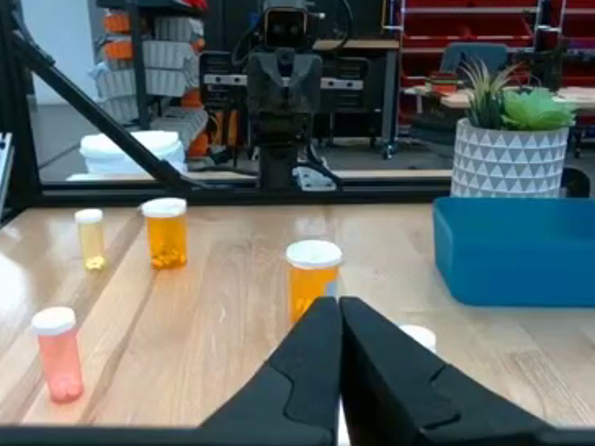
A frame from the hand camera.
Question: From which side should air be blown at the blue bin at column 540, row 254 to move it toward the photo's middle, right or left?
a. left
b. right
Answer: b. right

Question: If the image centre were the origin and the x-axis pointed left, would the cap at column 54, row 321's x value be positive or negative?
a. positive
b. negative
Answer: a. positive

